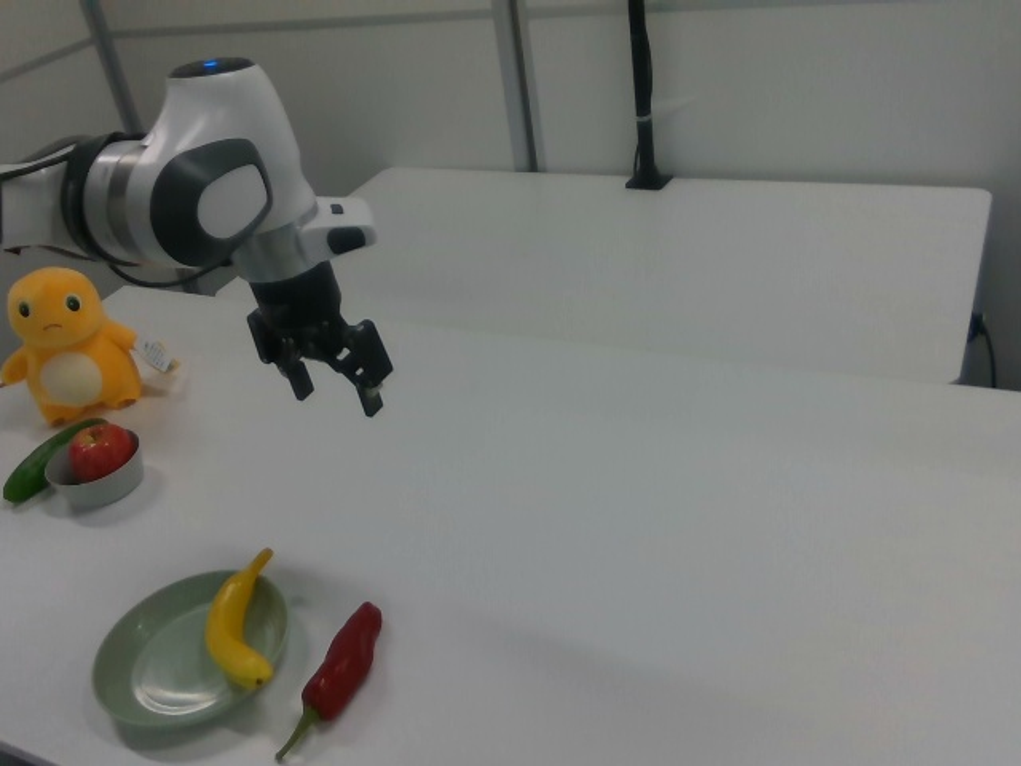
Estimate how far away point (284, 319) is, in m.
0.87
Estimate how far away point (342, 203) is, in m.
0.87
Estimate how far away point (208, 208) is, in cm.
72.2
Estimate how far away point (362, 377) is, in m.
0.92
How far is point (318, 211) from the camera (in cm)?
84.8
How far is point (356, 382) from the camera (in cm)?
91.7
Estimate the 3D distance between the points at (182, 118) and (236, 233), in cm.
9.4
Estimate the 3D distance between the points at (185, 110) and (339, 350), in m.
0.27
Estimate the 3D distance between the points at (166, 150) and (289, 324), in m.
0.20
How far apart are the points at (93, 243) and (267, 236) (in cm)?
13.5
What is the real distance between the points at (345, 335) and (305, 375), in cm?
11.7
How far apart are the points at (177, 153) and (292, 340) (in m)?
0.24
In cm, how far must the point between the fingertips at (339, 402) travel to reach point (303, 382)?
4.6
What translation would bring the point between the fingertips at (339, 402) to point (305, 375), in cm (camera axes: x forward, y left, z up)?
1.5, 3.7, 2.7
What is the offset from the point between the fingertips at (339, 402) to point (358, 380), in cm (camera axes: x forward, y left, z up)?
-6.1, -2.9, 2.2
